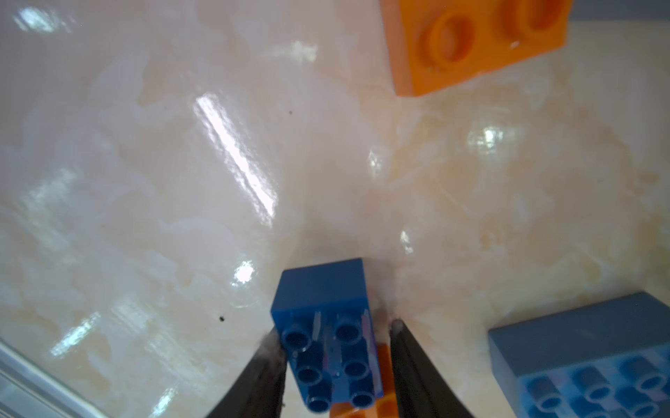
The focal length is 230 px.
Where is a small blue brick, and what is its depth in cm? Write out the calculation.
Pixel: (319, 311)
Edges: (282, 345), (372, 331)
Apparent size = √((372 − 282)² + (345 − 331)²) = 91 px
Actual size ≈ 2.9 cm
Depth = focal length × actual size ÷ apparent size = 230 × 2.9 ÷ 91 = 7.3 cm
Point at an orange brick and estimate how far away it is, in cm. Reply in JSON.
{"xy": [450, 39], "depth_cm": 5.1}
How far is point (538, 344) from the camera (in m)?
0.093
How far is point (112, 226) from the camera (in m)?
0.085
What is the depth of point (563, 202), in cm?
8.3
